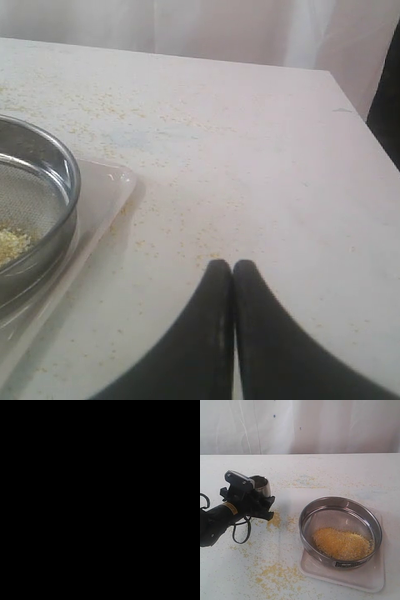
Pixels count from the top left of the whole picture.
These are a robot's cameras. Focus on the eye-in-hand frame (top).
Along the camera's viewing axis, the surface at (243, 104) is 22.6 in out.
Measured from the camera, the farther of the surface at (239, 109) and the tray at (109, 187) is the surface at (239, 109).
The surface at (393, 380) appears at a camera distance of 10.5 in.
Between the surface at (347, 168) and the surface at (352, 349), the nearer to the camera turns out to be the surface at (352, 349).
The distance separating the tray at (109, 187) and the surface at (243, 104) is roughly 10.3 in.
